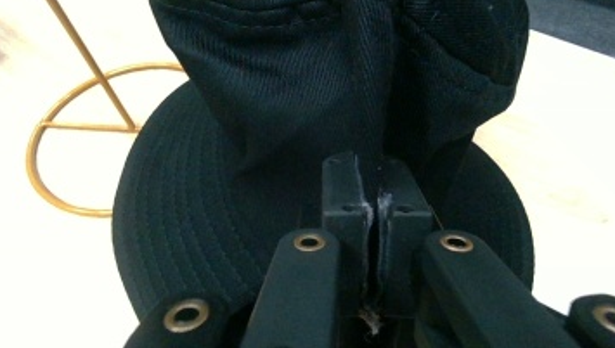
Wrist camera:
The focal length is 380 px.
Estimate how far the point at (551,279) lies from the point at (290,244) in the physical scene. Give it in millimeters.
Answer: Approximately 231 mm
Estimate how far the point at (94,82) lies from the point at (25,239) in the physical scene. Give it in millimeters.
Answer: Approximately 155 mm
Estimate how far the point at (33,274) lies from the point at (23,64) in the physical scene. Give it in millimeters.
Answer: Approximately 230 mm
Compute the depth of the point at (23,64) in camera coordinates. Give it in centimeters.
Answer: Approximately 37.1 cm
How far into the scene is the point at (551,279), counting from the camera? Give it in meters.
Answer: Approximately 0.232 m
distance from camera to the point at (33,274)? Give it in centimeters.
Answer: Approximately 25.1 cm
